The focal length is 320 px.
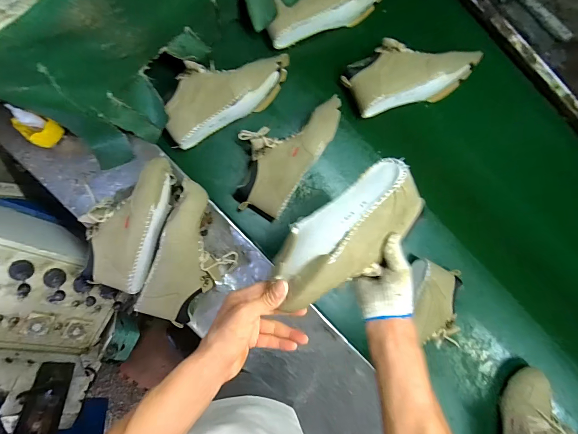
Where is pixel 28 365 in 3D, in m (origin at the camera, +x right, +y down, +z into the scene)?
(-0.561, 0.320, 0.670)

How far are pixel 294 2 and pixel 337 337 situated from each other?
0.738 meters

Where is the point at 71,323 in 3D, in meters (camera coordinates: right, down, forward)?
(-0.496, 0.242, 0.712)

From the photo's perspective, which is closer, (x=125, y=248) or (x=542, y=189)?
(x=125, y=248)

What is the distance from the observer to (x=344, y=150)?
785 millimetres

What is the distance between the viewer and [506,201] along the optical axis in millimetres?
1103

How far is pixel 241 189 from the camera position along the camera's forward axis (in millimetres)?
697

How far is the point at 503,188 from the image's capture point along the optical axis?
109.4cm

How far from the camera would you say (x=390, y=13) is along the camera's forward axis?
0.872 metres

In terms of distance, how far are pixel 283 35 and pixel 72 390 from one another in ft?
2.882

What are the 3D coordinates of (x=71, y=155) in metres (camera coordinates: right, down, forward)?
(-0.469, -0.133, 0.676)

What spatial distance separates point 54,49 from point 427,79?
2.297 feet

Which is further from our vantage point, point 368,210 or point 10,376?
point 10,376

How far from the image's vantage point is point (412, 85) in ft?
2.366

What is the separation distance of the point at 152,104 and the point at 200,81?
11.5 cm

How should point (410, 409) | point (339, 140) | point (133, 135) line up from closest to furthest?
point (410, 409) → point (133, 135) → point (339, 140)

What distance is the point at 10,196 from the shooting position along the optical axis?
82.4 cm

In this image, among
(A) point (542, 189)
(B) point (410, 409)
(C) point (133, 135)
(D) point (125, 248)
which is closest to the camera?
(B) point (410, 409)

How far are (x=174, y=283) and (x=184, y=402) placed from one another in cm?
30.8

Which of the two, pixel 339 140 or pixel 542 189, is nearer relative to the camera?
pixel 339 140

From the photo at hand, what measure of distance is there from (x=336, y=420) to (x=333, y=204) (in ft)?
1.772

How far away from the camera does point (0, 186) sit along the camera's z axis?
793 millimetres

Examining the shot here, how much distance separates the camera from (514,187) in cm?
106.1
